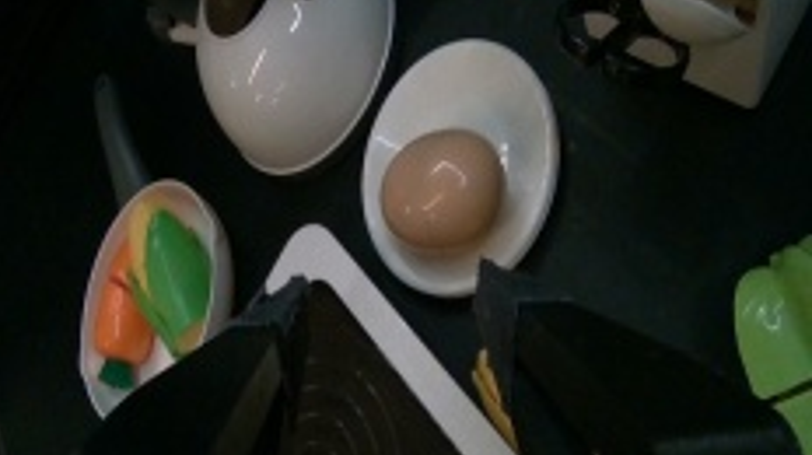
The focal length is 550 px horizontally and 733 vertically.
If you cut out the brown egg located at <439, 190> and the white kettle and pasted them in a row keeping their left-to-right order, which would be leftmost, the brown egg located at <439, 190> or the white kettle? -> the white kettle
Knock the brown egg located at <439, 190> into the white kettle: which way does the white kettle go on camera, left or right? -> left
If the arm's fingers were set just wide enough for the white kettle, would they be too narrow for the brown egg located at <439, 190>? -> no
